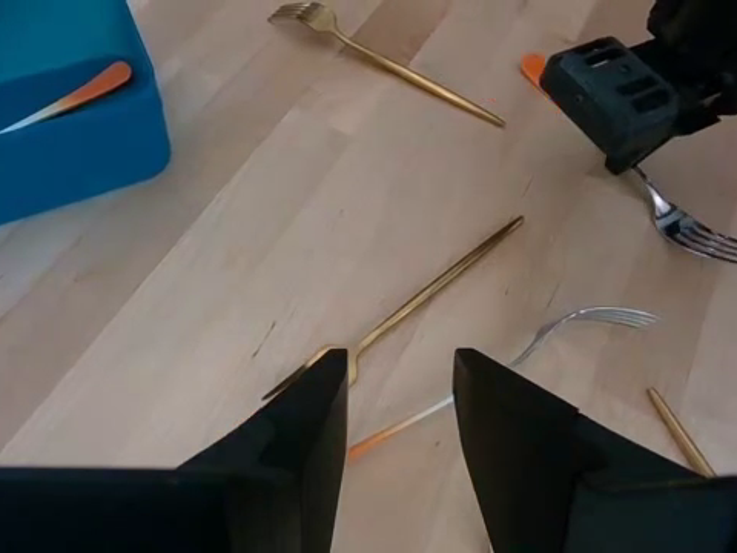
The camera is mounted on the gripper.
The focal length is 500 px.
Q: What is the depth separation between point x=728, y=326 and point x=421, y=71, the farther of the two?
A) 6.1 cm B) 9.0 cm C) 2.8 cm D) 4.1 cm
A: A
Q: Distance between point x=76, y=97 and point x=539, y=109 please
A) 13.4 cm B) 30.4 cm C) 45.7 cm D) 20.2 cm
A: B
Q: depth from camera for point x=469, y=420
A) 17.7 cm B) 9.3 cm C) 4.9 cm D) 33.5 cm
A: B
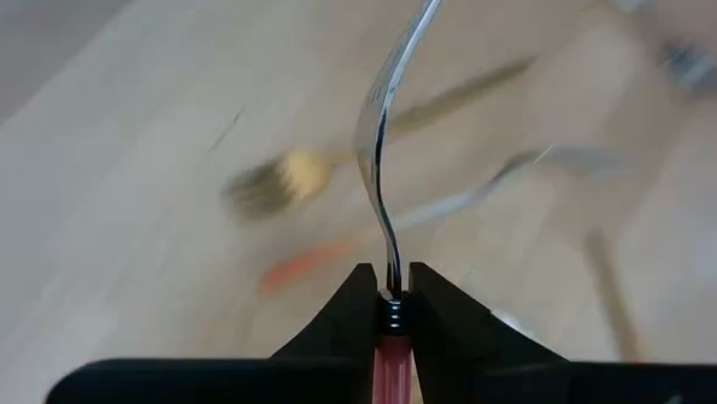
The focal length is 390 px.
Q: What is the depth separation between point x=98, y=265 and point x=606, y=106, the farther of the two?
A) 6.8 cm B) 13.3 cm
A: A
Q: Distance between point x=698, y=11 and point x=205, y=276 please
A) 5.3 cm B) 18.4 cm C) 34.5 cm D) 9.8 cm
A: C
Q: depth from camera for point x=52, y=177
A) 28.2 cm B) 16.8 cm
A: B
